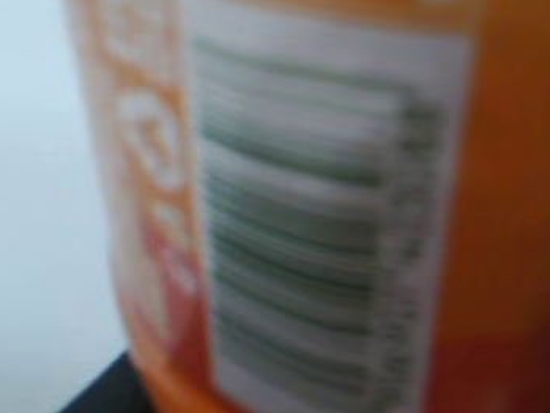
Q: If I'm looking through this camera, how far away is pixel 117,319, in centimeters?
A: That's 23.6 cm.
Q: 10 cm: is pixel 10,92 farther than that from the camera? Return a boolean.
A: True
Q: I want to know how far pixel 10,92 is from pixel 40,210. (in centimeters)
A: I get 7.0 cm.
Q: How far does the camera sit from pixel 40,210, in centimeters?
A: 26.9 cm from the camera.
